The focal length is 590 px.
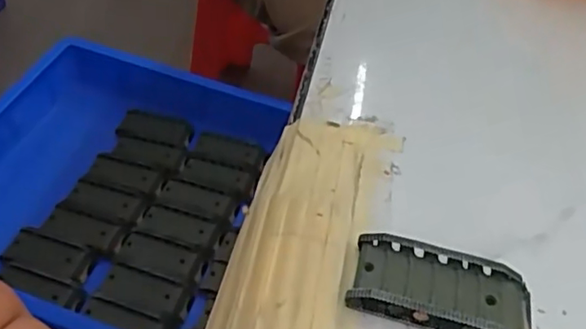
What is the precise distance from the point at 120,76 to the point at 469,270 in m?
0.598

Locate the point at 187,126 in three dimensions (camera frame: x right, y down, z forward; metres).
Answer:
(-0.146, -0.054, 0.811)

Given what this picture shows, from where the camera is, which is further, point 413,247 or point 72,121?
point 72,121

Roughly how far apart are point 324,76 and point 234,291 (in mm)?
198

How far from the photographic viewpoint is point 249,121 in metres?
0.795

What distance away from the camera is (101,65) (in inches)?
31.32

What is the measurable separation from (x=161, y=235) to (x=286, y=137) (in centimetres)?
31.8

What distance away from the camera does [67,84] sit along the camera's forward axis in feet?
2.612

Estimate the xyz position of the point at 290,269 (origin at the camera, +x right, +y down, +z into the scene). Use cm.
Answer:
(-0.2, 5.7, 33.3)

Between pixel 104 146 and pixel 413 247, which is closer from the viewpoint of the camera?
pixel 413 247

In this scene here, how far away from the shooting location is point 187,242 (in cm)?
68.1

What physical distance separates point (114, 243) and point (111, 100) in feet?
0.759

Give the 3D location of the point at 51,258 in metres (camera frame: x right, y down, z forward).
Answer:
(-0.261, 0.100, 0.644)

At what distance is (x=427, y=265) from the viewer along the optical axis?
0.340 meters

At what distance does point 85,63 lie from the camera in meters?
0.792

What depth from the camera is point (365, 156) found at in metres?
0.404

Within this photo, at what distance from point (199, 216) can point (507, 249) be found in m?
0.421

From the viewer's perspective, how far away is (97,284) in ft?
2.105

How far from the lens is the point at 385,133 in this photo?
0.425m

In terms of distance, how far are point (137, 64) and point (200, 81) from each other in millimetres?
91
